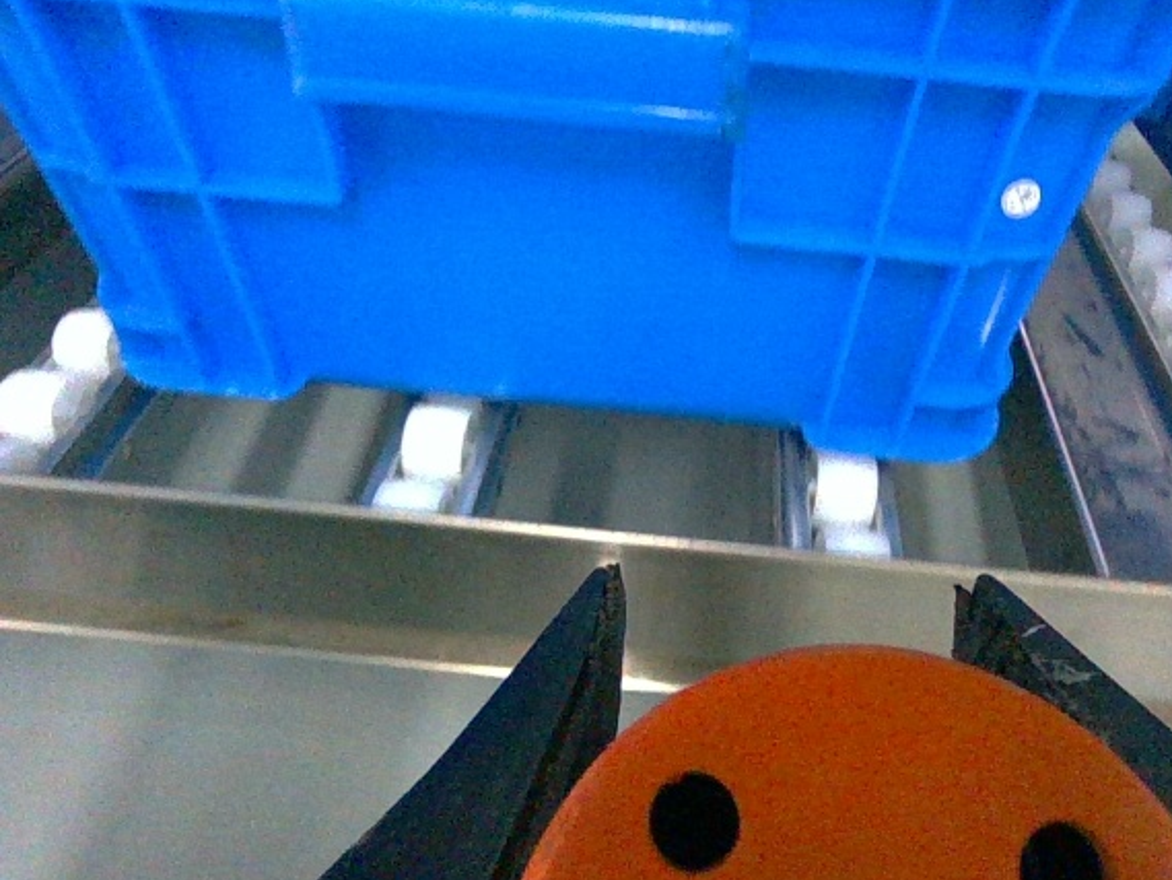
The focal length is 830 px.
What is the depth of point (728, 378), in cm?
26.5
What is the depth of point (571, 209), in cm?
21.8
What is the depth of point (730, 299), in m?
0.240
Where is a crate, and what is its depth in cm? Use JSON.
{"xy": [752, 180], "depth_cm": 21.1}
